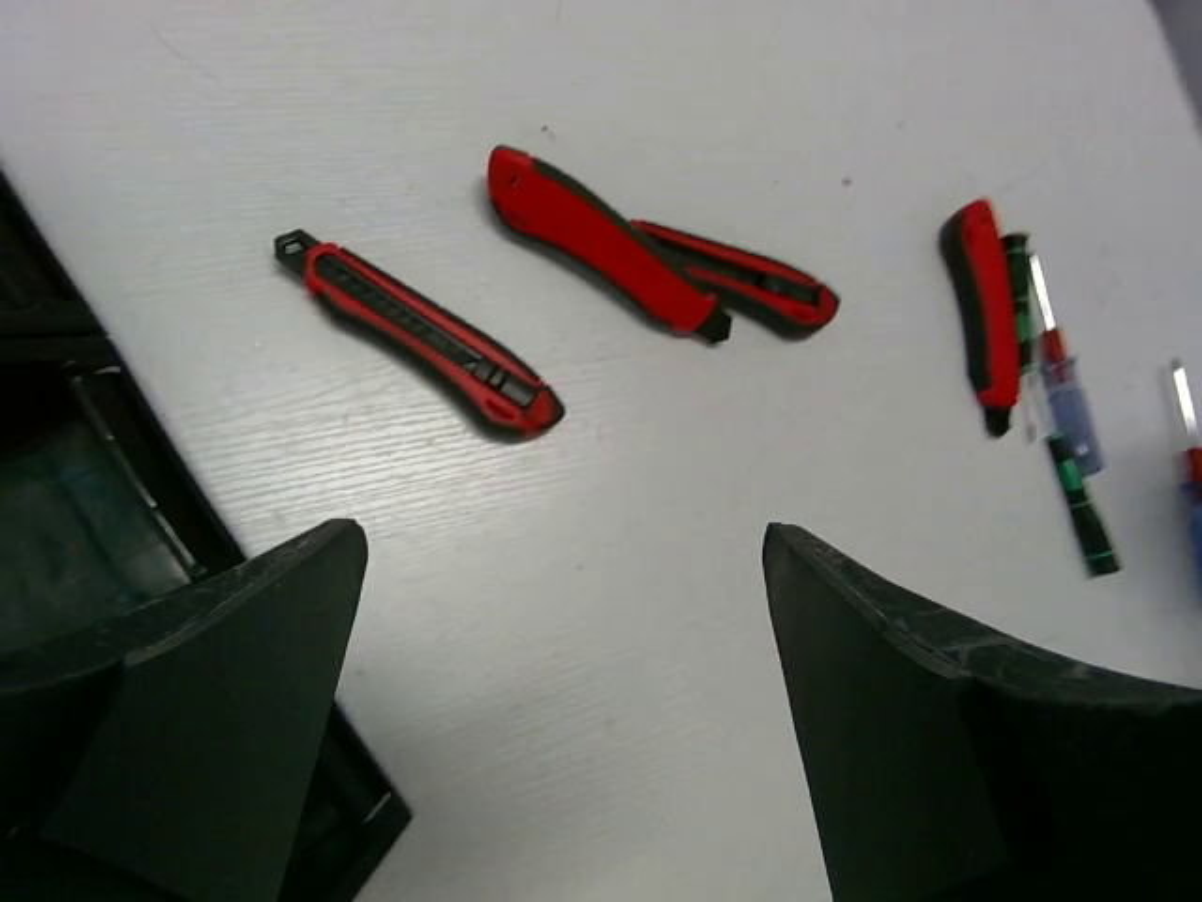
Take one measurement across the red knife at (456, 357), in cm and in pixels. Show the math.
Actual span ≈ 15.9 cm
Edge pixels: (286, 235), (553, 426)
Span in the image = √((553 - 286)² + (426 - 235)²) = 328 px
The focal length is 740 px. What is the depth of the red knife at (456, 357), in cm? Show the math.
Distance = focal length · actual span / span in the image = 740 · 15.9 / 328 = 35.9 cm
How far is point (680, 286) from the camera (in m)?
0.400
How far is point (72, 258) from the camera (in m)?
0.334
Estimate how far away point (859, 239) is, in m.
0.481
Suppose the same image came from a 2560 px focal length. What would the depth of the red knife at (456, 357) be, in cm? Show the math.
Distance = focal length · actual span / span in the image = 2560 · 15.9 / 328 = 124.1 cm
